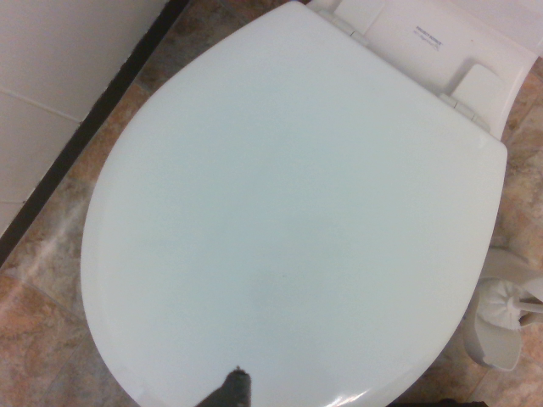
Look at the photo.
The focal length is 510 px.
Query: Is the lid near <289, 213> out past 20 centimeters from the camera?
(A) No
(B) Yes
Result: B
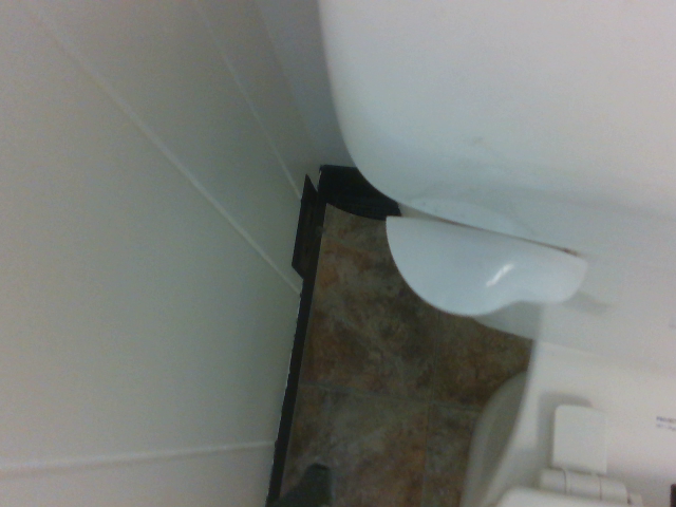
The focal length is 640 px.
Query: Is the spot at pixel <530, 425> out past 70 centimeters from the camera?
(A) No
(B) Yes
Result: A
